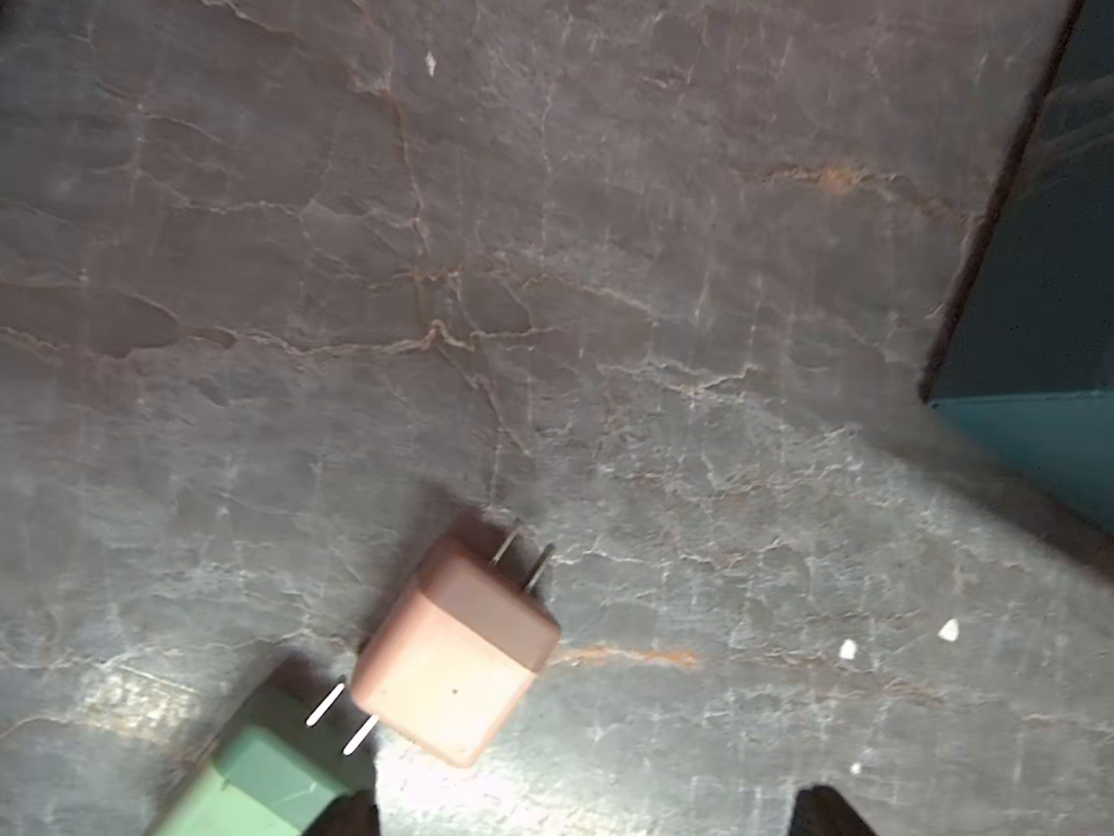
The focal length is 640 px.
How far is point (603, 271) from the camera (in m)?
0.205
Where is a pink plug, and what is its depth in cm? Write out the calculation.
Pixel: (460, 663)
Edges: (399, 596), (530, 686)
Size in pixels = √((530 − 399)² + (686 − 596)²) = 159 px
Real size ≈ 4.3 cm
Distance = focal length × real size ÷ size in pixels = 640 × 4.3 ÷ 159 = 17.3 cm
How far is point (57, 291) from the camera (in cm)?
16.3
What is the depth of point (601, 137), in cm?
20.3
